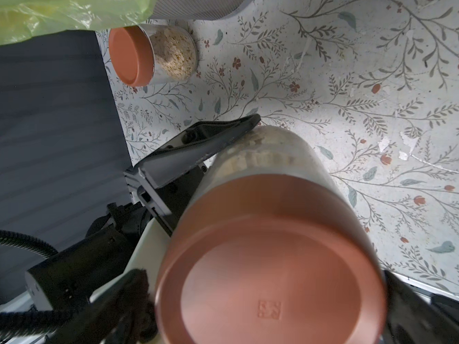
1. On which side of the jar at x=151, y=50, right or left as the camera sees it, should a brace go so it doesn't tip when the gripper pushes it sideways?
left
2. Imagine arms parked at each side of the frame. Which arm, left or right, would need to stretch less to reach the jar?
left
